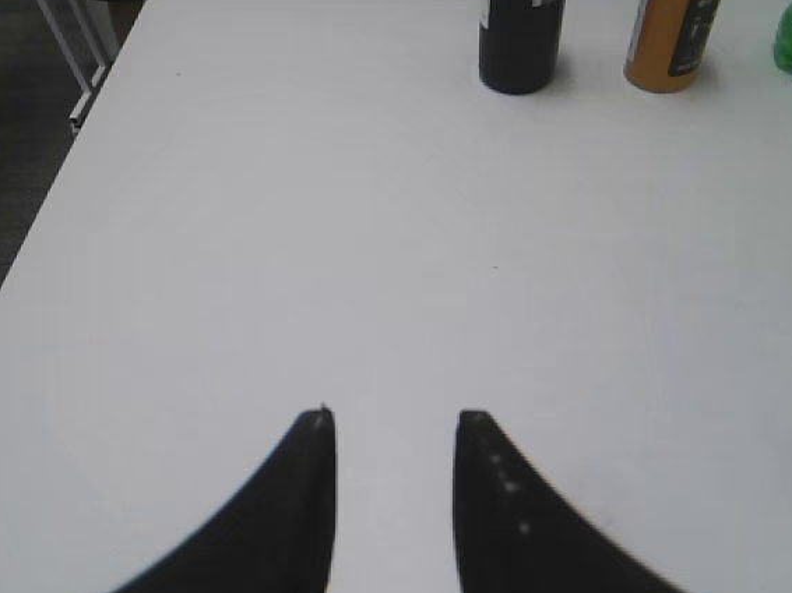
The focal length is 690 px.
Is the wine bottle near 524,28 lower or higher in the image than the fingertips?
higher
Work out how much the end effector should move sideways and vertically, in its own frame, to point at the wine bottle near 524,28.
right: 97 mm and up: 65 mm
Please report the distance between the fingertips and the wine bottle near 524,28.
~432 mm
